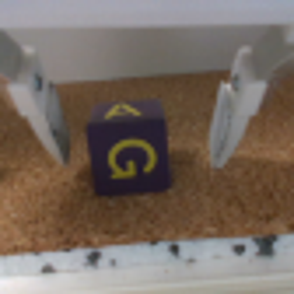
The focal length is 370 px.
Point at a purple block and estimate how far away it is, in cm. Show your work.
Position in the image: (127, 141)
Endpoints: (92, 150), (166, 144)
Span in the image = sqrt((166 - 92)^2 + (150 - 144)^2) = 74 px
Actual span ≈ 3.2 cm
Depth = focal length * actual span / span in the image = 370 * 3.2 / 74 = 16.0 cm
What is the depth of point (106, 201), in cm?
16.6
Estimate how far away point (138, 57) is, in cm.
42.5
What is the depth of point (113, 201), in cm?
16.5
